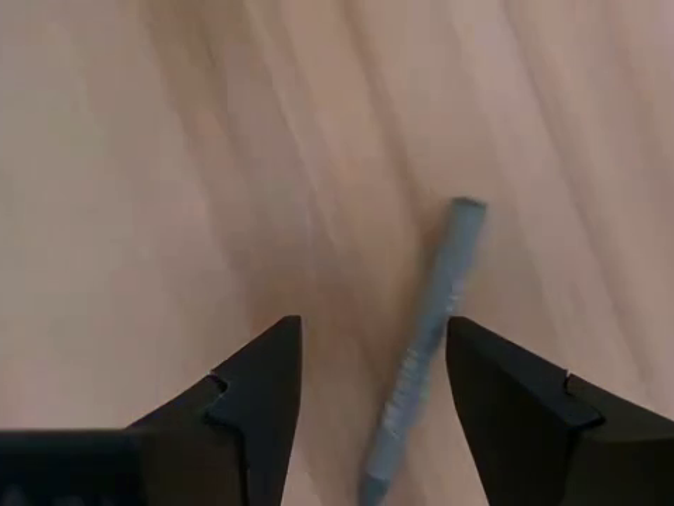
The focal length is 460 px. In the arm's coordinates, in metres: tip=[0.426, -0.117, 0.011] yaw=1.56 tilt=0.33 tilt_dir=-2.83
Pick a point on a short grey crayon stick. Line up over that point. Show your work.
Short grey crayon stick: at (427, 333)
Spot straight below the gripper: (378, 324)
Offset right in the picture: about 0.013 m
Offset up in the picture: about -0.002 m
Picture right, in the arm's axes = (cos(yaw), sin(yaw)) = (cos(1.56), sin(1.56)) = (0.011, 1.000)
Picture up, in the arm's axes = (-sin(yaw), cos(yaw)) = (-1.000, 0.011)
Move = offset right * picture right + offset up * picture up = 0.013 * (0.011, 1.000) + (-0.002) * (-1.000, 0.011) = (0.002, 0.013) m
Goal = tip + move = (0.426, -0.117) + (0.002, 0.013) = (0.428, -0.104) m
Length of the move = sqrt(0.002^2 + 0.013^2) = 0.013 m
Lined up before moving (within 0.02 m)? 0.013 < 0.02, so yes
